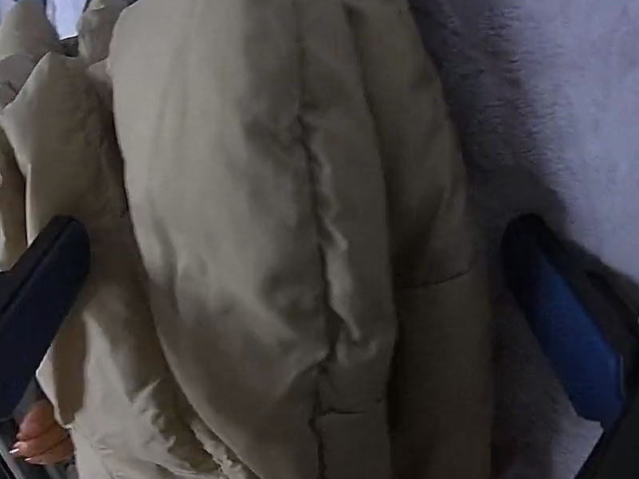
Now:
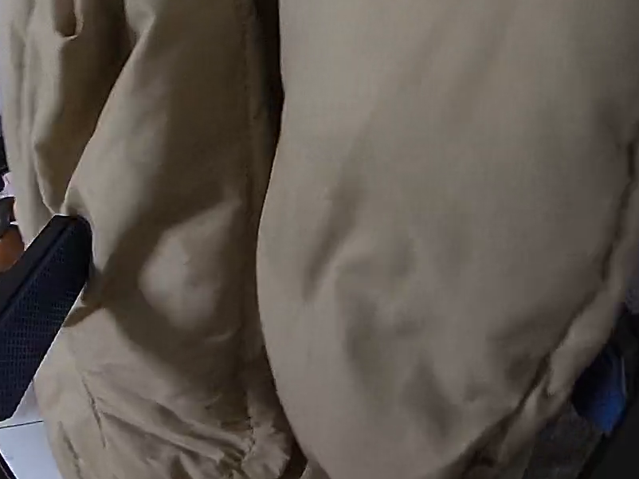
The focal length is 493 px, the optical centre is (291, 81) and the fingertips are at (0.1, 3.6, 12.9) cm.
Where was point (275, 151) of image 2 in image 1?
[134, 232]
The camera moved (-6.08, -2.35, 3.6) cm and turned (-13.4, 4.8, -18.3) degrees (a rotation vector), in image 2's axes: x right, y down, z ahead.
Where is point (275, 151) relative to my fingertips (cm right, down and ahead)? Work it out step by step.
In image 1: (134, 232)
Lens distortion: significant, but it mostly cancels in the depth
With the camera's turn undone = (134, 232) rotated by (13.4, -4.8, 18.3) degrees = (71, 54)
Parallax in x = 71 - 275 = -204 px
Pixels from centre = 71 - 291 = -220 px
Depth = (focal length * move right - pixels from centre * move ahead) / parallax = (493 * (-6.08) - (-220) * 3.6) / (-204) = (-2997.44 - (-792)) / (-204) = -2205.44 / (-204) = 10.8 cm
Right of the camera = (x - centre x) * depth / focal length = (275 - 291) * 10.8 / 493 = -0.4 cm
Down from the camera = (y - centre y) * depth / focal length = (151 - 81) * 10.8 / 493 = 1.5 cm
From the fingertips = (right, down, depth) - fingertips = (-0.4, 1.5, 10.8) - (0.1, 3.6, 12.9) = (-0.5, -2.1, -2.1) cm
Between the fingers? no
